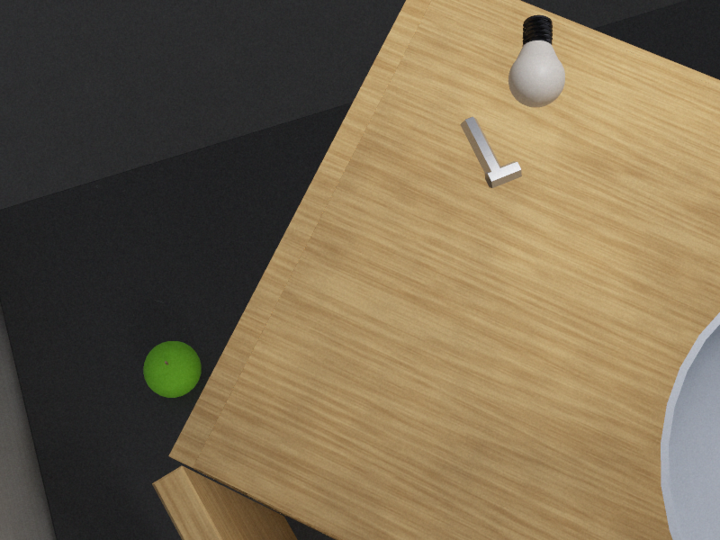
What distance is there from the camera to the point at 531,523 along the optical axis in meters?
0.365

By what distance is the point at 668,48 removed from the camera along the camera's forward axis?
1151 millimetres

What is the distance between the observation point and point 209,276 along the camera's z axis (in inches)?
41.38

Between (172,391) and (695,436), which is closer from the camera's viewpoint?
(695,436)

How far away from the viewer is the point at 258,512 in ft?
2.100

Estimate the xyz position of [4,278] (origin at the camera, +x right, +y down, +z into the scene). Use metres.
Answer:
(-0.417, 0.010, 1.047)

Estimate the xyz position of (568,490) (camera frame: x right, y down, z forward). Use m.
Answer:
(0.086, 0.091, 0.370)

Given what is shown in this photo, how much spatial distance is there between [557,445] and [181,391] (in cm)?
66.0

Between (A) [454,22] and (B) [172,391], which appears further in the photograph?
(B) [172,391]

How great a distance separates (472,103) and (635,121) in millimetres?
78

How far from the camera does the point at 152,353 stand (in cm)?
97.2

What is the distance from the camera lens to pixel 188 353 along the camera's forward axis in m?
0.975

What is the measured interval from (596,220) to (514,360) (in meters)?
0.076

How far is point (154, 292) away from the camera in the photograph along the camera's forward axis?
1.044 metres

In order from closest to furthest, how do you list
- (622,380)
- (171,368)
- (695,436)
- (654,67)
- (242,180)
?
(695,436) → (622,380) → (654,67) → (171,368) → (242,180)

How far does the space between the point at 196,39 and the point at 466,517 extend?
2026 mm

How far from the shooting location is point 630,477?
1.219ft
